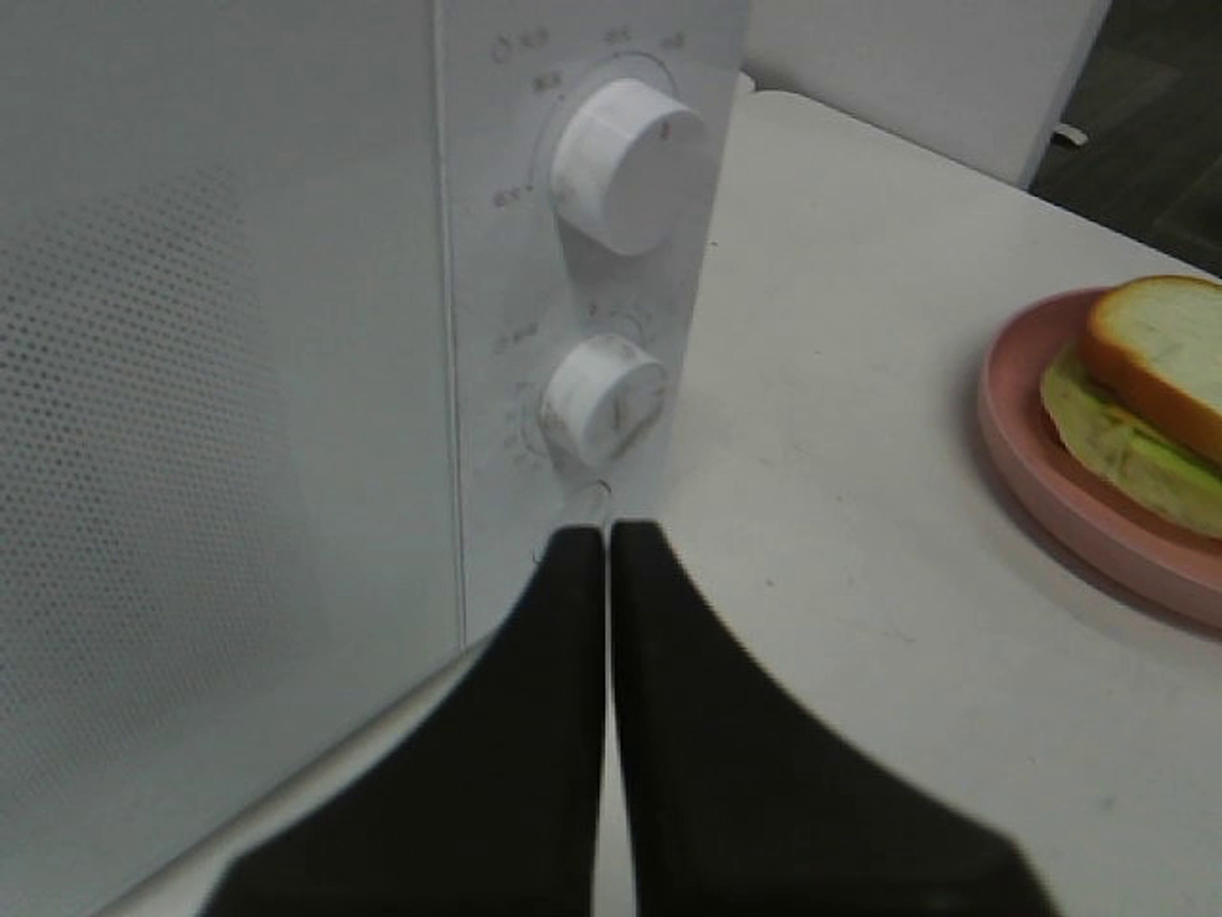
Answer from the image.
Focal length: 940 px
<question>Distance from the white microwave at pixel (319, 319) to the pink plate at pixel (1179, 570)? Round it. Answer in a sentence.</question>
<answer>The distance of the pink plate at pixel (1179, 570) from the white microwave at pixel (319, 319) is about 0.36 m.</answer>
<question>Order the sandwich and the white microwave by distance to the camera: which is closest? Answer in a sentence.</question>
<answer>In the depth comparison of the sandwich and the white microwave, the closer one is the white microwave.</answer>
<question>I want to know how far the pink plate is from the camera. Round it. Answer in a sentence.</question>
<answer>In camera coordinates, the pink plate has a depth of 0.39 m.</answer>
